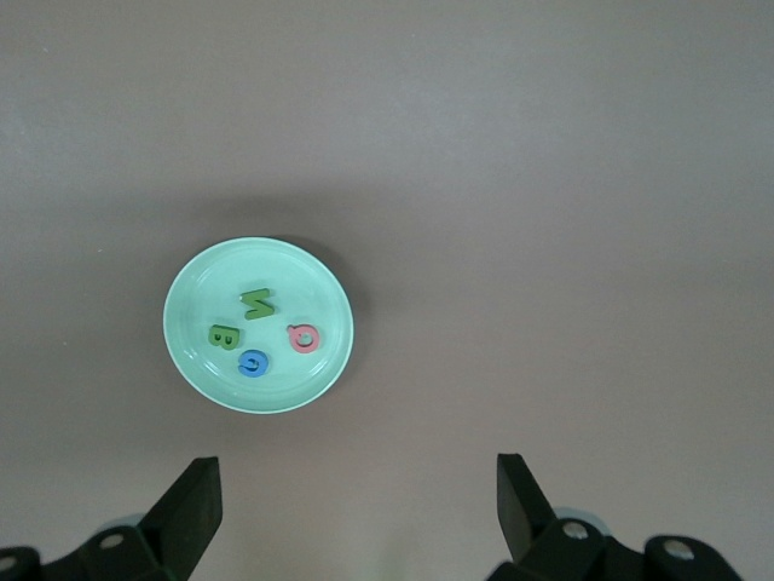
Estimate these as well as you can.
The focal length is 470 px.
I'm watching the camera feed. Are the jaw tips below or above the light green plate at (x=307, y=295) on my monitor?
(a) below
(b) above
(a) below
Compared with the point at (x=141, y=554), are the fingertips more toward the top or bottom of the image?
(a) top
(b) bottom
(a) top
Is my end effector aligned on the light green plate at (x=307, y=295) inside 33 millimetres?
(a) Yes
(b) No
(b) No
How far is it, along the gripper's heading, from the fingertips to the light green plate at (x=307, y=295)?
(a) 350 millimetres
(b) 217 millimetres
(a) 350 millimetres
